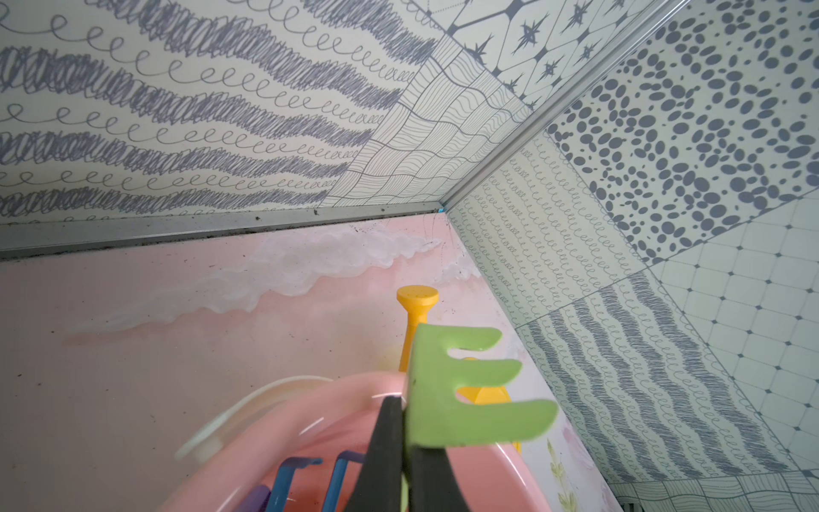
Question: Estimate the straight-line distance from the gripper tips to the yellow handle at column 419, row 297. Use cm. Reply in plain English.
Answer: Something like 18cm.

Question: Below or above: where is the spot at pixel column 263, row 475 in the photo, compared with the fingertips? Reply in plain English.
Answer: In the photo, the spot at pixel column 263, row 475 is below the fingertips.

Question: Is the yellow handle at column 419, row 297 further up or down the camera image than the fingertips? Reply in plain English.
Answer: The yellow handle at column 419, row 297 is further up in the camera image.

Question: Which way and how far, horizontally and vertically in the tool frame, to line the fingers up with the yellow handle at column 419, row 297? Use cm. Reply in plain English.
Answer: Shift 1cm right and 7cm down.

